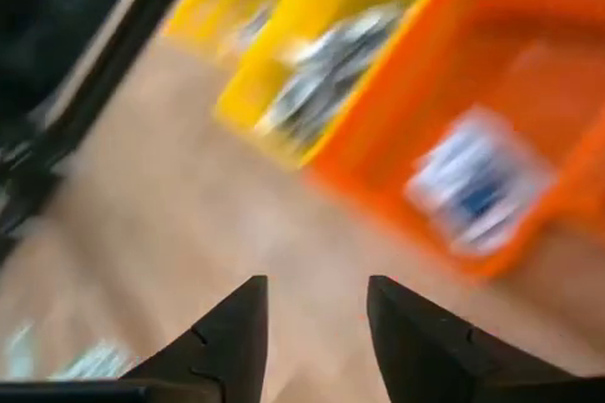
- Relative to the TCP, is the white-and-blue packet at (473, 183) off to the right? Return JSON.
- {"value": true}
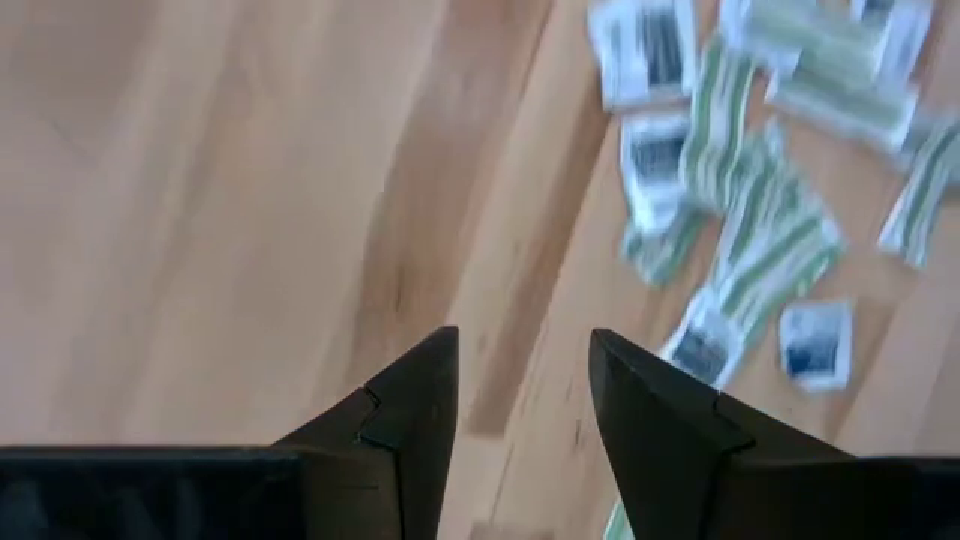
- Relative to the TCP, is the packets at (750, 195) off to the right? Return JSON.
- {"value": true}
